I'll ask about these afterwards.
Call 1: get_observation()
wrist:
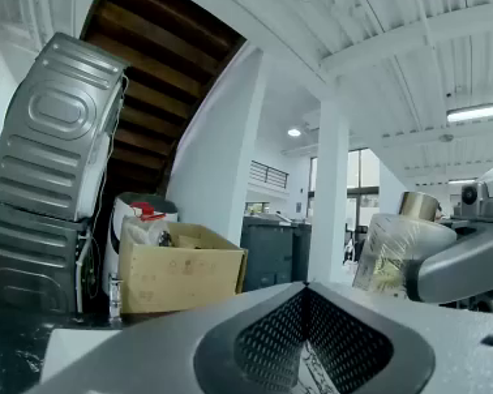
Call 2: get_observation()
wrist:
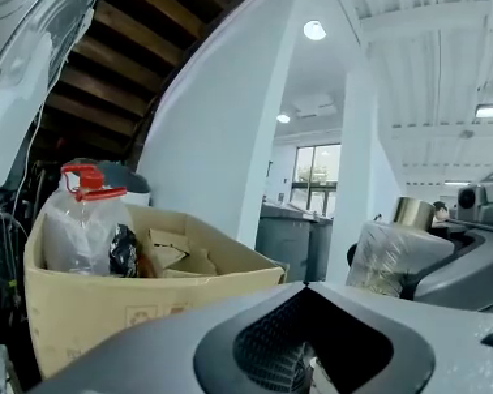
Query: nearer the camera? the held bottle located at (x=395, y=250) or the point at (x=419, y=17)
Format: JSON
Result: {"result": "held bottle located at (x=395, y=250)"}
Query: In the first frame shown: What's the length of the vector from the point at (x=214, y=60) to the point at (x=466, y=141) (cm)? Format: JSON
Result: {"result_cm": 398}
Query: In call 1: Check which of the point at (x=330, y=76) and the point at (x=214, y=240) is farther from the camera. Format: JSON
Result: {"result": "point at (x=330, y=76)"}
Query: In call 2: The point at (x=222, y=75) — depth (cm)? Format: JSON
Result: {"result_cm": 115}
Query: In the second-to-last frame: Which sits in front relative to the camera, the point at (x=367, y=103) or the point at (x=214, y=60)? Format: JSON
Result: {"result": "point at (x=214, y=60)"}
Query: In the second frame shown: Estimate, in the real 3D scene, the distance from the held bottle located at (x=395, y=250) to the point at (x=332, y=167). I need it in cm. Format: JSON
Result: {"result_cm": 421}
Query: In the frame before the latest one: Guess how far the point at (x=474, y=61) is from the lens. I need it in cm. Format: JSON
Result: {"result_cm": 78}
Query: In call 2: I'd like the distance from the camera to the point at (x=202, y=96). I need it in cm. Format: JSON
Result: {"result_cm": 127}
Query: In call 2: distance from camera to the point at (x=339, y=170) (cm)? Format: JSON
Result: {"result_cm": 130}
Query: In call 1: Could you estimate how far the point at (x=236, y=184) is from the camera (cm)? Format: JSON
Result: {"result_cm": 127}
